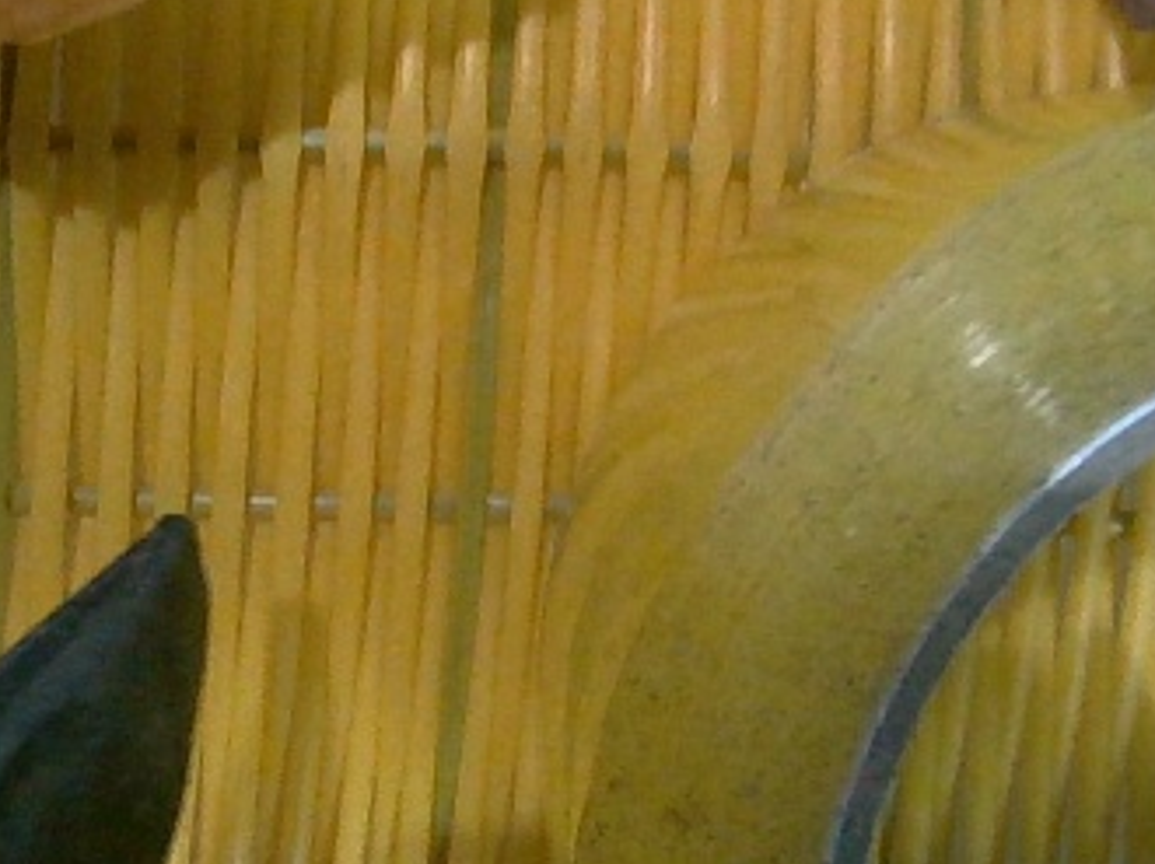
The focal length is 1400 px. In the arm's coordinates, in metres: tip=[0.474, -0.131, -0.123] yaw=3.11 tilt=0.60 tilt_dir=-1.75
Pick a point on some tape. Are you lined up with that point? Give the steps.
Tape: at (1013, 306)
Where the gripper would land if it went straight down: (668, 573)
Offset right in the picture ≈ 0.014 m
Offset up in the picture ≈ 0.019 m
Picture right, in the arm's axes = (cos(yaw), sin(yaw)) = (cos(3.11), sin(3.11)) = (-1.000, 0.032)
Picture up, in the arm's axes = (-sin(yaw), cos(yaw)) = (-0.032, -1.000)
Move = offset right * picture right + offset up * picture up = 0.014 * (-1.000, 0.032) + 0.019 * (-0.032, -1.000) = (-0.015, -0.019) m
New position = tip + move = (0.474, -0.131) + (-0.015, -0.019) = (0.459, -0.150) m
Distance to move = sqrt((-0.015)^2 + (-0.019)^2) = 0.024 m
Lined up (within 0.02 m)? 0.024 >= 0.02, so no
